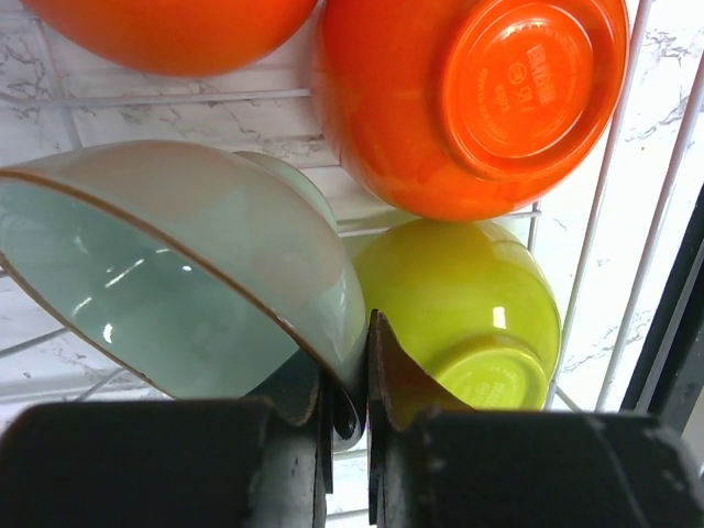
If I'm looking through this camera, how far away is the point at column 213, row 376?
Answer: The depth is 16.6 centimeters.
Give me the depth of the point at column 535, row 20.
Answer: 10.7 centimeters or so.
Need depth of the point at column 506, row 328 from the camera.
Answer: About 15.8 centimeters.
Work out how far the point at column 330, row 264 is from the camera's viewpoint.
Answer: Estimated at 10.7 centimeters.
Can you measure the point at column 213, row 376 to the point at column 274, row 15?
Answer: 12.7 centimeters or so.
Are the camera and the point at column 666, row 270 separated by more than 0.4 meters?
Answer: no
